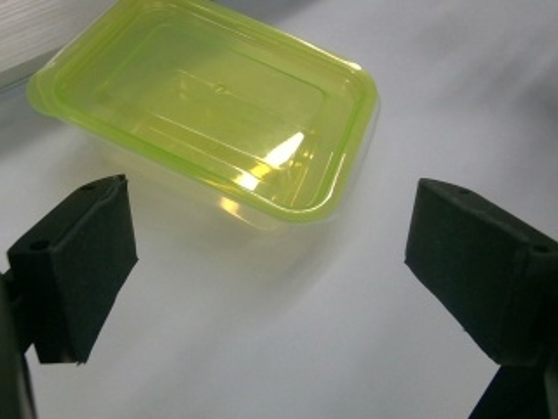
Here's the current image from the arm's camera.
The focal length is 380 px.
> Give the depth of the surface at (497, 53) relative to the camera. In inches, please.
13.3
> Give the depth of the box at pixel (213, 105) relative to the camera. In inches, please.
7.3
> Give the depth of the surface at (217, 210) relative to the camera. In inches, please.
8.3
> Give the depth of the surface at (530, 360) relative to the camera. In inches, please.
3.2
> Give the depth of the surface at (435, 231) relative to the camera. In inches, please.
3.8
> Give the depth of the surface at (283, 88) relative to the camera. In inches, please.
7.9
